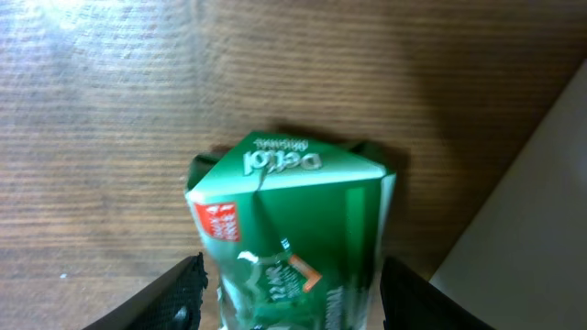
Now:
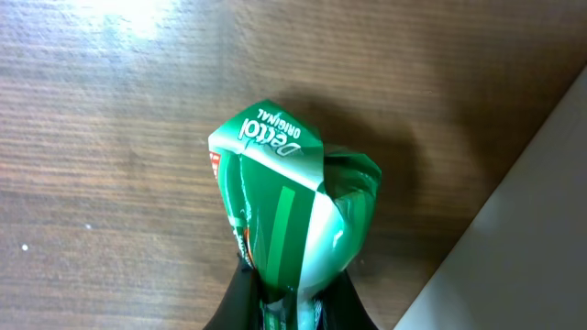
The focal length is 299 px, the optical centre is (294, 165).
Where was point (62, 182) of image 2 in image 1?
[27, 234]
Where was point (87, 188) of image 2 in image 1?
[57, 237]
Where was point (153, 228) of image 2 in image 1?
[137, 271]
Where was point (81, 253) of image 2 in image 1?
[58, 304]
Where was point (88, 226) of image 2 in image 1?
[63, 276]
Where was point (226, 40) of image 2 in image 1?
[199, 68]
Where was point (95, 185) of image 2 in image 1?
[66, 233]
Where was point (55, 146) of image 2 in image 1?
[13, 196]
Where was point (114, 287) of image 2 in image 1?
out of view
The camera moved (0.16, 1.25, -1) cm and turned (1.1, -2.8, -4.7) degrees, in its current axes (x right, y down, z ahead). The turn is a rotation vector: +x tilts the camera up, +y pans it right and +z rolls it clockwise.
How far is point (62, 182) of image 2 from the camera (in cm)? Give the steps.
Match in image 1: (27, 234)
Lens distortion: small
Without the rotation = (27, 234) rotated by (-1.1, 2.8, 4.7) degrees = (47, 216)
Parallax in y = 216 - 182 = 34 px
Pixels from centre = 216 - 165 = 51 px
Depth = (focal length · move down - pixels from centre · move ahead) / parallax = (299 · 1.25 - 51 · (-1)) / 34 = (373.75 - (-51)) / 34 = 424.75 / 34 = 12.5 cm
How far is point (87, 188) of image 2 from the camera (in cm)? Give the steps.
Match in image 1: (57, 237)
Lens distortion: small
Without the rotation = (57, 237) rotated by (-1.1, 2.8, 4.7) degrees = (74, 222)
Parallax in y = 222 - 188 = 34 px
Pixels from centre = 222 - 165 = 57 px
Depth = (focal length · move down - pixels from centre · move ahead) / parallax = (299 · 1.25 - 57 · (-1)) / 34 = (373.75 - (-57)) / 34 = 430.75 / 34 = 12.7 cm
